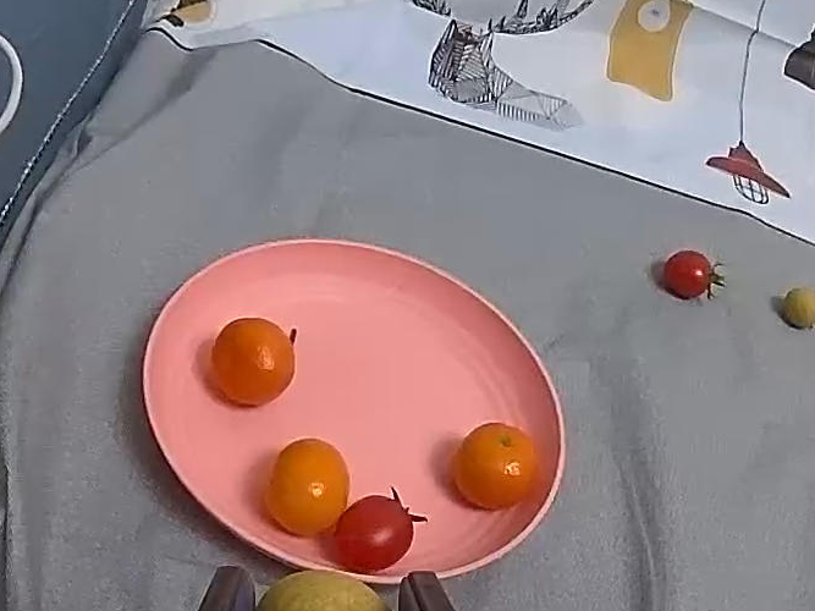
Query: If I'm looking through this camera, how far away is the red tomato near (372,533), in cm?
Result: Approx. 36.7 centimeters.
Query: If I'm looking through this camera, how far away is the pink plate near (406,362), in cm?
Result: Approx. 46.2 centimeters.
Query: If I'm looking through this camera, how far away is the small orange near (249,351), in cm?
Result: Approx. 40.5 centimeters.
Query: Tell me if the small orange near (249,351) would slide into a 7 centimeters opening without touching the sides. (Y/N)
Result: Y.
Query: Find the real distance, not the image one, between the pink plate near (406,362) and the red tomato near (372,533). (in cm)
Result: Approx. 12.0 centimeters.
